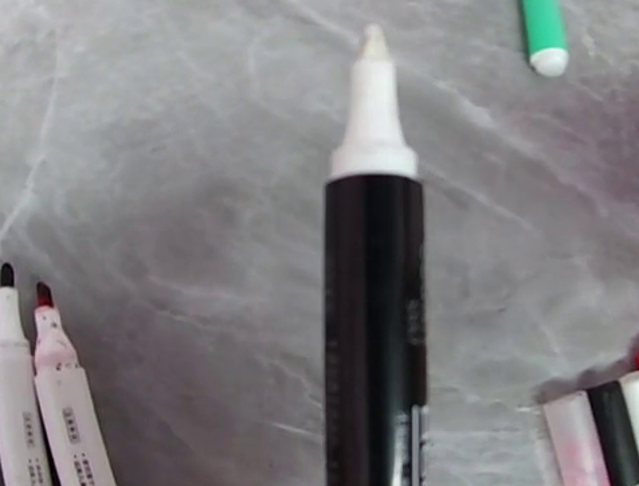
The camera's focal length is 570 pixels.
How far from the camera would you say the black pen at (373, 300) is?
7.4cm

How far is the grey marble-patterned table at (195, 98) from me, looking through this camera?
17.5cm

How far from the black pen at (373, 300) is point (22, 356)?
11.3cm

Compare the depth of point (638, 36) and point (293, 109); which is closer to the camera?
Point (293, 109)

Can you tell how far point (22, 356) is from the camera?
13.8cm

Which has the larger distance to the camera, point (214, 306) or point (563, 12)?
Point (563, 12)

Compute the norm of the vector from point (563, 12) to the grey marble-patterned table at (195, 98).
16.2cm

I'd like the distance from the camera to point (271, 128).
17.8cm

